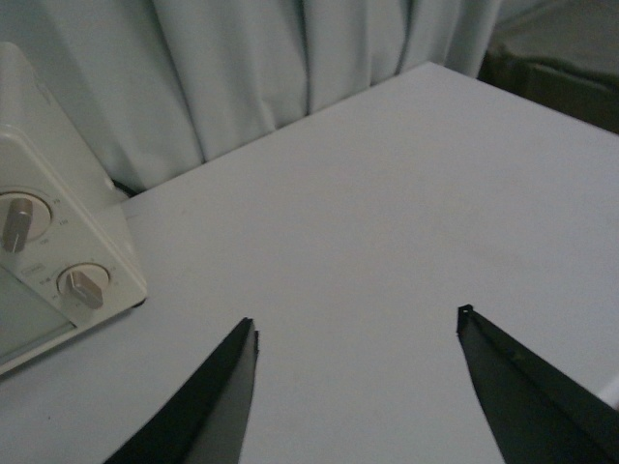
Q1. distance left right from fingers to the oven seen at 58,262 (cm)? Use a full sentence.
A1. For the fingers to line up with the oven seen at 58,262, the hand should shift 19.1 cm left.

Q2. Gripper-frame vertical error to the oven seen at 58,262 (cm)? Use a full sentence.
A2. The up/down offset of the oven seen at 58,262 from the tool axis, in the gripper's own frame, is 8.5 cm down.

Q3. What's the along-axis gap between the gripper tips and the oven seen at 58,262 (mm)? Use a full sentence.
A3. Only counting the approach direction, the oven seen at 58,262 is forward of the fingertip plane by 154 mm.

